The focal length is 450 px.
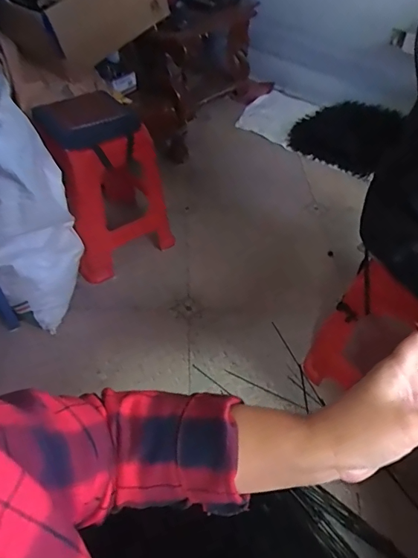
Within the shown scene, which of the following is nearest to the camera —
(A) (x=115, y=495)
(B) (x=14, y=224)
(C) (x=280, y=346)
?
(A) (x=115, y=495)

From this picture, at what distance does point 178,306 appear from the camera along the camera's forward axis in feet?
5.408

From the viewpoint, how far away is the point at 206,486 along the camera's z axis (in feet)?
1.125

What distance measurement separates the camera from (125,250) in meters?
1.810

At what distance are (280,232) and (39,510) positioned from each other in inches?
77.53

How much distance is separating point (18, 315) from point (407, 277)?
1.251 meters

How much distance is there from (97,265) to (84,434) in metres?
1.485

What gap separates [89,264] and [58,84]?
1.090 metres

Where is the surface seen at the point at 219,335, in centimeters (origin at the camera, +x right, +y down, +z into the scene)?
(3.8, 19.8, 157.4)

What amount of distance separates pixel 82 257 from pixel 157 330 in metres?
0.413

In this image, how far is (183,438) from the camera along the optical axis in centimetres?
34.7

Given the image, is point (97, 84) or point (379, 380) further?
point (97, 84)

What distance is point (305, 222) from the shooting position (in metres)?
2.135

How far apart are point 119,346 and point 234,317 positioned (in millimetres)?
420

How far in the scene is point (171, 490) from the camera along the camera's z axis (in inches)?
14.07

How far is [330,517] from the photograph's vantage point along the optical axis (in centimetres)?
113.1

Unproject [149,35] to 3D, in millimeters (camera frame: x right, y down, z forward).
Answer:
(-303, -1248, 2286)

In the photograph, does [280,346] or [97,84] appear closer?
[280,346]

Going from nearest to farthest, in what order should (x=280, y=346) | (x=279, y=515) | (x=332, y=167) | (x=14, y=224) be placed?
(x=279, y=515) → (x=14, y=224) → (x=280, y=346) → (x=332, y=167)

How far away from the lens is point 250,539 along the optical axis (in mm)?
1076

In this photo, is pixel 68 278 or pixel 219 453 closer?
pixel 219 453

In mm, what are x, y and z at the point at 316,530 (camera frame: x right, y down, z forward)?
(262, 613, 1087)

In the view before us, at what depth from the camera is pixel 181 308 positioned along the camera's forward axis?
5.393 ft
